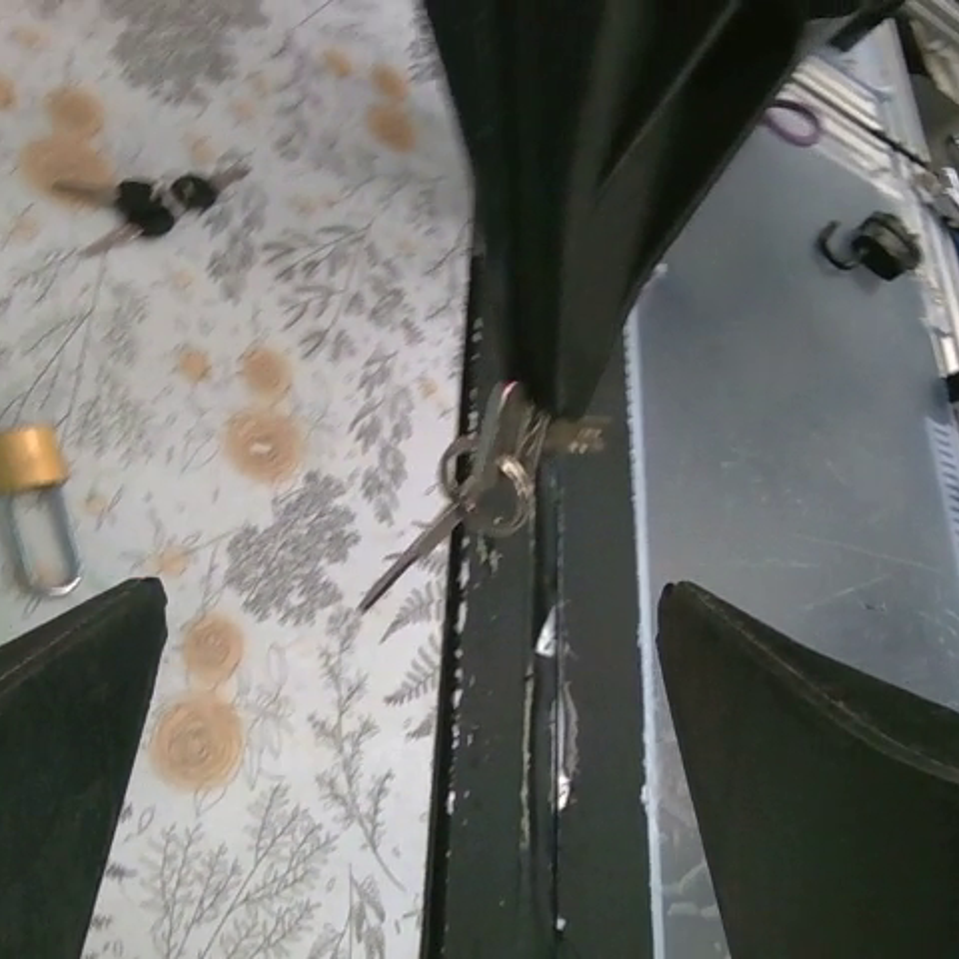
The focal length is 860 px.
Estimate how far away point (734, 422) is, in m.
0.621
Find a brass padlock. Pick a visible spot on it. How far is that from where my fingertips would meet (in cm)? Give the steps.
Where the fingertips would meet: pixel (411, 597), depth: about 14.9 cm
Brass padlock: pixel (22, 460), depth: about 35.8 cm
Ahead = object depth - fingertip depth = 35.8 - 14.9 = 20.9 cm
Right of the fingertips: about -16.6 cm
Down from the fingertips: about -3.0 cm
Distance = sqrt(ahead^2 + right^2 + down^2) = sqrt(20.9^2 + (-16.6)^2 + (-3.0)^2) = 26.9 cm
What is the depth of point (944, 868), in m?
0.069
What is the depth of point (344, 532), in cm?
43.6
